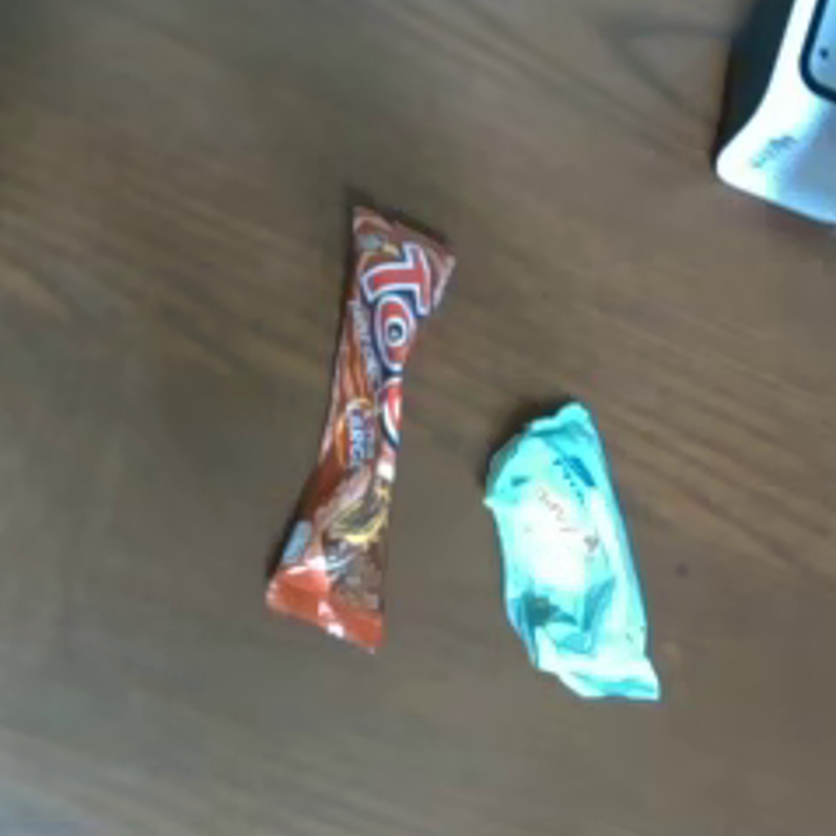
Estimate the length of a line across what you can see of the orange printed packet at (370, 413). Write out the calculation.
Actual size ~ 16.7 cm
Edges: (322, 624), (413, 232)
Size in the image = sqrt((413 - 322)**2 + (624 - 232)**2) = 402 px
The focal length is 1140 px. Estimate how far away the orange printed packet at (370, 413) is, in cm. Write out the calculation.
Distance = focal length * actual size / size in the image = 1140 * 16.7 / 402 = 47.4 cm
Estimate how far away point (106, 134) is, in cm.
50.2
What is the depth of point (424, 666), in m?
0.467
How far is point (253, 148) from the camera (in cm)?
52.0
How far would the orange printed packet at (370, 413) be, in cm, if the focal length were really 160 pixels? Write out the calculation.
Distance = focal length * actual size / size in the image = 160 * 16.7 / 402 = 6.6 cm
